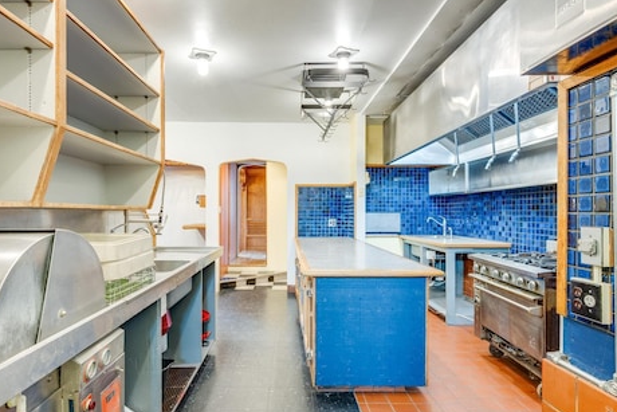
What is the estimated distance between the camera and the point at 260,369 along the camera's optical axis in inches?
116

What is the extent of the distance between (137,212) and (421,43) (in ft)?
9.66

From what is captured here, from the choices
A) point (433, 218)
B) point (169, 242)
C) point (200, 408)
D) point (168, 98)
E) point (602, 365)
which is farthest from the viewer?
point (169, 242)

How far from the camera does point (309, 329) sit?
284 cm

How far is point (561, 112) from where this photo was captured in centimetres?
141

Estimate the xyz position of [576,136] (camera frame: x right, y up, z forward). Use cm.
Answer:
(94, 24, 134)

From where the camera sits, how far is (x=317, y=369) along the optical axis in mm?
2510

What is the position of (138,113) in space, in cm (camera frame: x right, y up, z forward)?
(-133, 71, 272)

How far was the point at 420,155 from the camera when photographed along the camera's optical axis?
505 cm

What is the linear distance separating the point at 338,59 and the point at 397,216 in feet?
9.96

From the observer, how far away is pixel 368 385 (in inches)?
101

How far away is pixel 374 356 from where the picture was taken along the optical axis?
2.52 metres

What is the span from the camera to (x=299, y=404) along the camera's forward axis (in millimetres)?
2414

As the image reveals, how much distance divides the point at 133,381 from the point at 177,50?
2815mm

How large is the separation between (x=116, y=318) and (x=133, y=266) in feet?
1.49

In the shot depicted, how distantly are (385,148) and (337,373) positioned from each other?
12.5 ft

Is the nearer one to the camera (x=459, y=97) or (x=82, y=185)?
(x=82, y=185)

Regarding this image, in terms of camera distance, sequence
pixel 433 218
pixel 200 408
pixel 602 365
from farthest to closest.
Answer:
pixel 433 218 → pixel 200 408 → pixel 602 365

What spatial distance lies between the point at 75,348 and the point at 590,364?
5.70 ft

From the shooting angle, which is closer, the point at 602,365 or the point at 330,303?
the point at 602,365

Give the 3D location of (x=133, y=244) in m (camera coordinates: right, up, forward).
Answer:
(-0.95, -0.21, 1.85)

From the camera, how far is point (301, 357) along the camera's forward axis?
3203 millimetres

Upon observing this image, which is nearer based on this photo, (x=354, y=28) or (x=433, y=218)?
(x=354, y=28)
